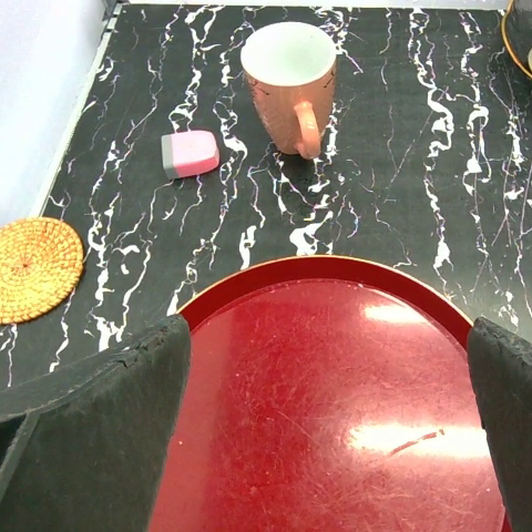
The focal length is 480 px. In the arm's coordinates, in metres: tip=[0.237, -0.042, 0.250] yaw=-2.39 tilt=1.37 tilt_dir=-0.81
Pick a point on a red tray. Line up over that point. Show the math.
Red tray: at (328, 440)
Where the gripper would land: (333, 445)
Error right in the picture: about -0.003 m
Error up in the picture: about 0.003 m
Picture right, in the arm's axes = (cos(yaw), sin(yaw)) = (cos(-2.39), sin(-2.39)) = (-0.731, -0.683)
Picture up, in the arm's axes = (-sin(yaw), cos(yaw)) = (0.683, -0.731)
Move = error right * picture right + error up * picture up = -0.003 * (-0.731, -0.683) + 0.003 * (0.683, -0.731) = (0.004, 0.000) m
Target = tip + move = (0.237, -0.042) + (0.004, 0.000) = (0.241, -0.042) m
Distance to move = sqrt(0.004^2 + 0.000^2) = 0.004 m
Lined up before moving (within 0.02 m)? 0.004 < 0.02, so yes
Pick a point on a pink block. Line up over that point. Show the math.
Pink block: at (188, 149)
Where the gripper would land: (333, 445)
Error right in the picture: about -0.143 m
Error up in the picture: about 0.270 m
Picture right, in the arm's axes = (cos(yaw), sin(yaw)) = (cos(-2.39), sin(-2.39)) = (-0.731, -0.683)
Picture up, in the arm's axes = (-sin(yaw), cos(yaw)) = (0.683, -0.731)
Move = error right * picture right + error up * picture up = -0.143 * (-0.731, -0.683) + 0.270 * (0.683, -0.731) = (0.289, -0.100) m
Target = tip + move = (0.237, -0.042) + (0.289, -0.100) = (0.526, -0.142) m
Distance to move = sqrt(0.289^2 + (-0.100)^2) = 0.306 m
Lined up before moving (within 0.02 m)? 0.306 >= 0.02, so no
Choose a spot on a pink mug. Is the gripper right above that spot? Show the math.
Pink mug: at (289, 50)
Where the gripper would land: (333, 445)
Error right in the picture: about -0.039 m
Error up in the picture: about 0.311 m
Picture right, in the arm's axes = (cos(yaw), sin(yaw)) = (cos(-2.39), sin(-2.39)) = (-0.731, -0.683)
Picture up, in the arm's axes = (-sin(yaw), cos(yaw)) = (0.683, -0.731)
Move = error right * picture right + error up * picture up = -0.039 * (-0.731, -0.683) + 0.311 * (0.683, -0.731) = (0.241, -0.201) m
Target = tip + move = (0.237, -0.042) + (0.241, -0.201) = (0.478, -0.243) m
Distance to move = sqrt(0.241^2 + (-0.201)^2) = 0.314 m
Lined up (within 0.02 m)? 0.314 >= 0.02, so no
